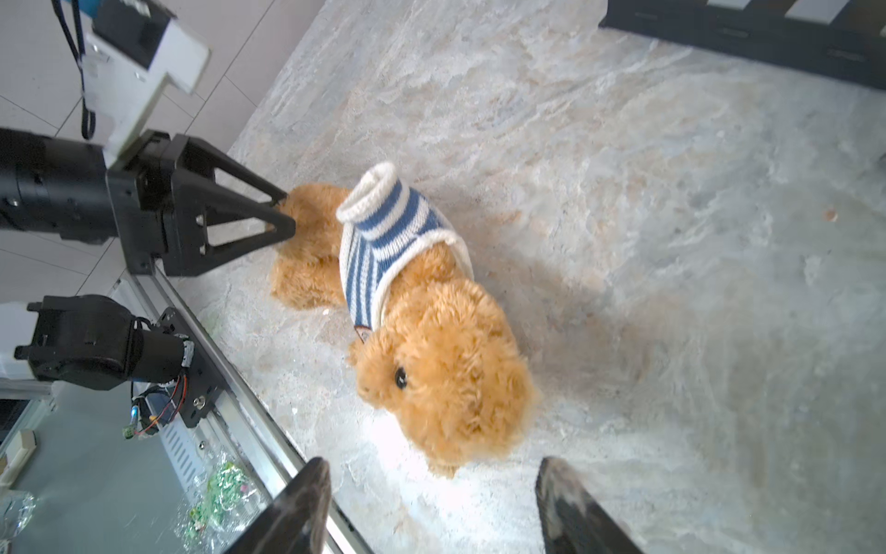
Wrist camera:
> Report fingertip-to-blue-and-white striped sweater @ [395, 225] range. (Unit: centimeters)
15.8
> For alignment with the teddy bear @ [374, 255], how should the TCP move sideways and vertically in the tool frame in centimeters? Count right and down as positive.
-3.6, -1.2
